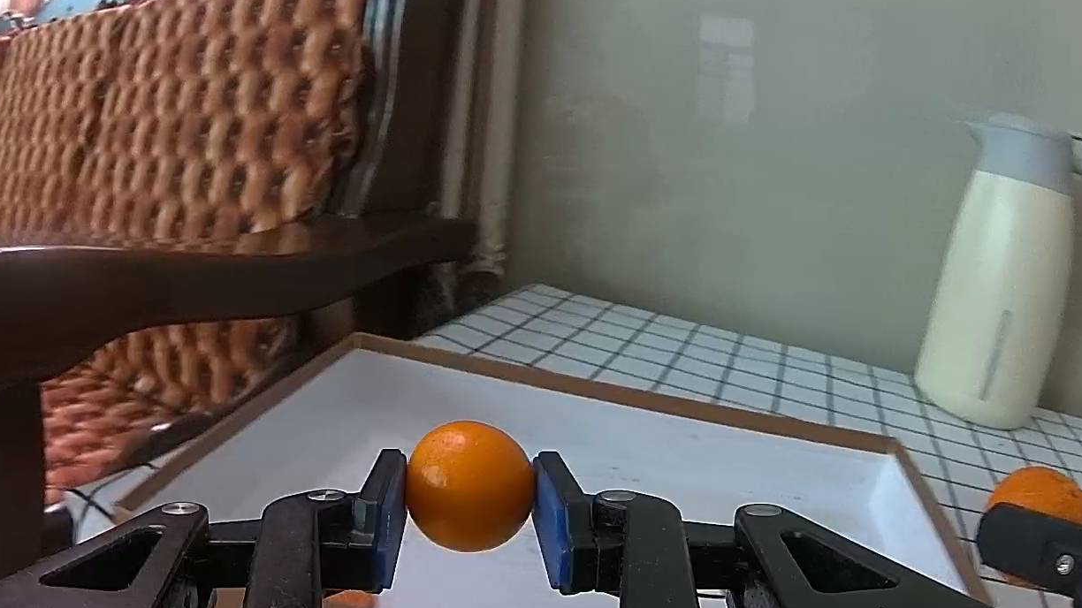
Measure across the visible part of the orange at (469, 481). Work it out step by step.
Actual size ~ 2.9 cm
Edge pixels: (469, 421), (469, 551)
Size in pixels = 551 - 421 = 130 px
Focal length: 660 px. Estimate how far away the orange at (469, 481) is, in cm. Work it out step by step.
Depth = focal length * actual size / size in pixels = 660 * 2.9 / 130 = 14.7 cm
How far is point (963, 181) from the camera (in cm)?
53.5
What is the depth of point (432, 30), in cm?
67.0
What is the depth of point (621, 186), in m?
0.723
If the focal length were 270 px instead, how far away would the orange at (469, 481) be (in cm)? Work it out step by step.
Depth = focal length * actual size / size in pixels = 270 * 2.9 / 130 = 6.0 cm
